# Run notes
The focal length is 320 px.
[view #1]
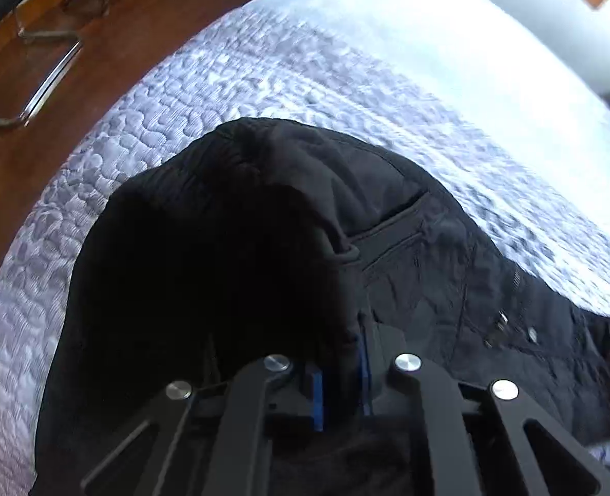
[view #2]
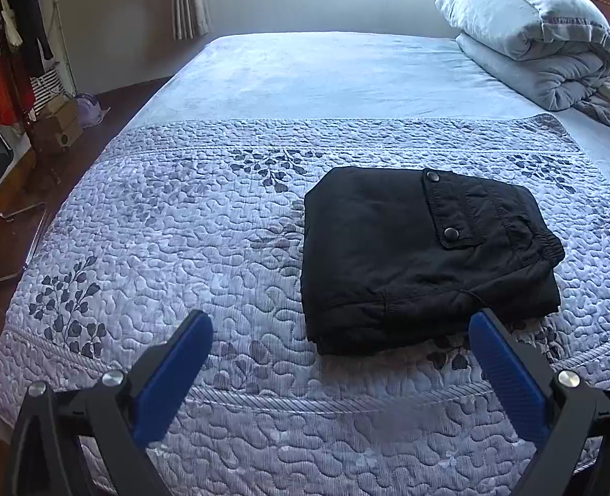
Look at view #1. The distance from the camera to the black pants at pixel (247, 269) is 15 centimetres.
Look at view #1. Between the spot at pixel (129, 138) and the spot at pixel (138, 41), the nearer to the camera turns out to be the spot at pixel (129, 138).
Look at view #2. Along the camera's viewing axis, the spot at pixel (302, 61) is 102 centimetres out.
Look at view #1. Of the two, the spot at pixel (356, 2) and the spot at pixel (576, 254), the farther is the spot at pixel (356, 2).
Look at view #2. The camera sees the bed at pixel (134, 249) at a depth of 46 centimetres.
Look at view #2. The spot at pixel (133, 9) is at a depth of 152 centimetres.
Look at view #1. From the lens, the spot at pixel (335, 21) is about 40 centimetres away.
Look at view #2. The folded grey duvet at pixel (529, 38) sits 66 centimetres from the camera.
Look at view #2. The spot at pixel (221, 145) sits 66 centimetres from the camera.
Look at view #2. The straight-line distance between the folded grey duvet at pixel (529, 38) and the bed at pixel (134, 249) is 123 centimetres.
